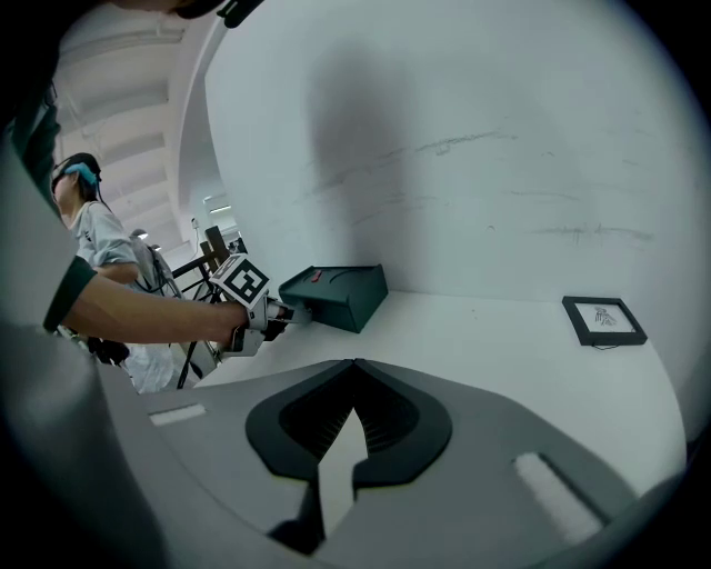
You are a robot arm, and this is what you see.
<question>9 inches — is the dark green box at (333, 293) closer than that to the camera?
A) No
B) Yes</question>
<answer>A</answer>
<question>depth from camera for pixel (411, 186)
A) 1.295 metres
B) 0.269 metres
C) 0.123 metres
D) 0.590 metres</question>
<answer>B</answer>
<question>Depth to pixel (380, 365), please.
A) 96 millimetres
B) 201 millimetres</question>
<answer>A</answer>
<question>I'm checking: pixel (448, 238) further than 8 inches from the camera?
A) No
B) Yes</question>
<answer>B</answer>
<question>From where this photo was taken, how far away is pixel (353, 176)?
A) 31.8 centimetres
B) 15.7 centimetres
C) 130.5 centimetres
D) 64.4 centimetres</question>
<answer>A</answer>
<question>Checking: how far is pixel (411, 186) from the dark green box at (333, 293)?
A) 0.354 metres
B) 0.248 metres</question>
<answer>B</answer>
